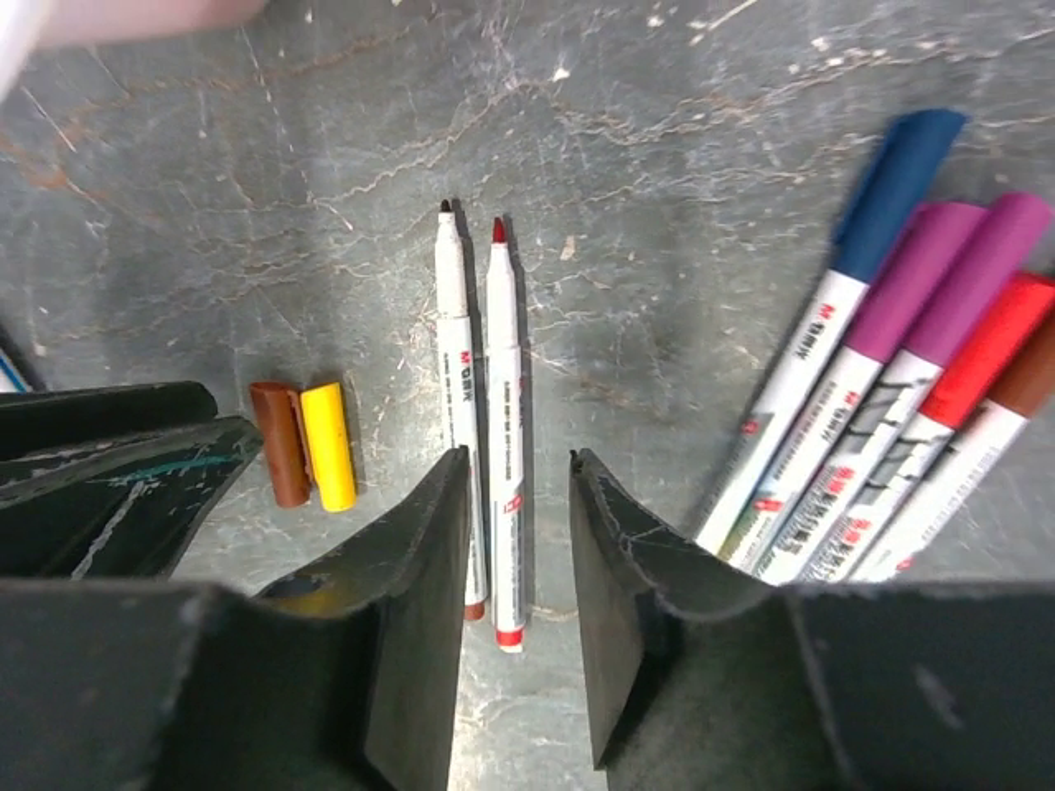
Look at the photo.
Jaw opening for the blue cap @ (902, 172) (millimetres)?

14 mm

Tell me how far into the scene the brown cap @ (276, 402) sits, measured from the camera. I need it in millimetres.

201 mm

